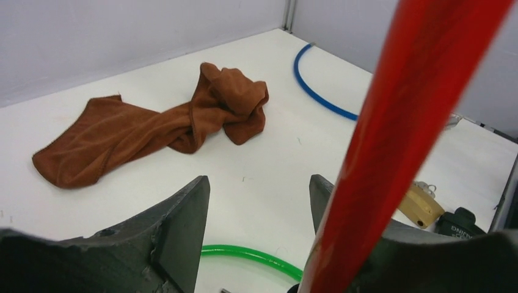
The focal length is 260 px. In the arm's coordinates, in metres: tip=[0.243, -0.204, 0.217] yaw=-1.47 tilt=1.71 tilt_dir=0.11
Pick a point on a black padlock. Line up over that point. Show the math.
Black padlock: at (455, 225)
Where the gripper would land: below the image
Error right in the image ≈ 0.282 m
Error up in the image ≈ 0.091 m
Image right, in the arm's axes = (cos(yaw), sin(yaw)) = (cos(-1.47), sin(-1.47)) = (0.101, -0.995)
Image up, in the arm's axes = (-sin(yaw), cos(yaw)) = (0.995, 0.101)
Move = error right × image right + error up × image up = 0.282 × (0.101, -0.995) + 0.091 × (0.995, 0.101) = (0.119, -0.271) m
Target = tip + move = (0.243, -0.204) + (0.119, -0.271) = (0.362, -0.475) m
Distance to move = √(0.119² + (-0.271)²) = 0.296 m
Lined up already (within 0.02 m)? 0.296 ≥ 0.02, so no
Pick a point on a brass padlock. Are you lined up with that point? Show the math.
Brass padlock: at (419, 207)
Where the gripper would land: below the image
Error right in the image ≈ 0.250 m
Error up in the image ≈ 0.124 m
Image right, in the arm's axes = (cos(yaw), sin(yaw)) = (cos(-1.47), sin(-1.47)) = (0.101, -0.995)
Image up, in the arm's axes = (-sin(yaw), cos(yaw)) = (0.995, 0.101)
Move = error right × image right + error up × image up = 0.250 × (0.101, -0.995) + 0.124 × (0.995, 0.101) = (0.149, -0.236) m
Target = tip + move = (0.243, -0.204) + (0.149, -0.236) = (0.392, -0.440) m
Distance to move = √(0.149² + (-0.236)²) = 0.279 m
Lined up (within 0.02 m)? 0.279 ≥ 0.02, so no
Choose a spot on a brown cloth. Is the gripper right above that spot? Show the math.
Brown cloth: at (119, 131)
Where the gripper would land: below the image
Error right in the image ≈ -0.221 m
Error up in the image ≈ 0.241 m
Image right, in the arm's axes = (cos(yaw), sin(yaw)) = (cos(-1.47), sin(-1.47)) = (0.101, -0.995)
Image up, in the arm's axes = (-sin(yaw), cos(yaw)) = (0.995, 0.101)
Move = error right × image right + error up × image up = -0.221 × (0.101, -0.995) + 0.241 × (0.995, 0.101) = (0.217, 0.244) m
Target = tip + move = (0.243, -0.204) + (0.217, 0.244) = (0.460, 0.040) m
Distance to move = √(0.217² + 0.244²) = 0.327 m
Lined up (within 0.02 m)? 0.327 ≥ 0.02, so no
